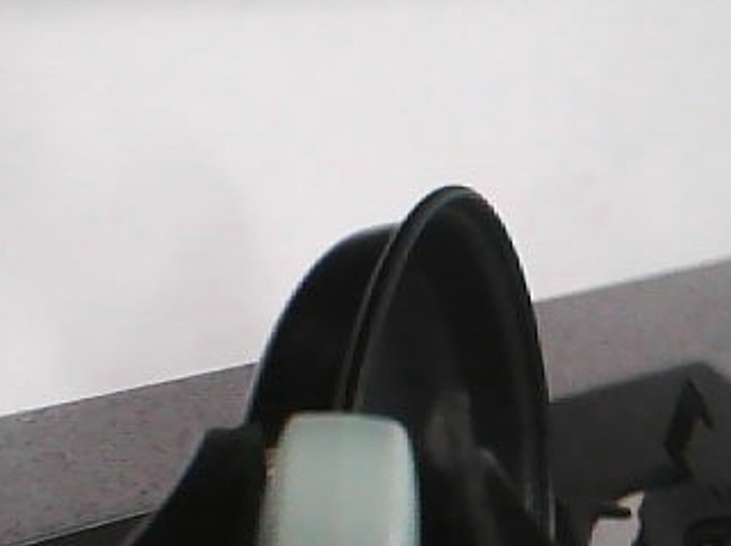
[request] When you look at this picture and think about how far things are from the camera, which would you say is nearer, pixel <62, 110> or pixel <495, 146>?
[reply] pixel <62, 110>
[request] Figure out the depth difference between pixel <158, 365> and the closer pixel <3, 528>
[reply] 4.1 inches
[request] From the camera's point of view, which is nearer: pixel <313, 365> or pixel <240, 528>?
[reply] pixel <240, 528>
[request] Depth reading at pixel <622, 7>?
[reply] 26.8 inches
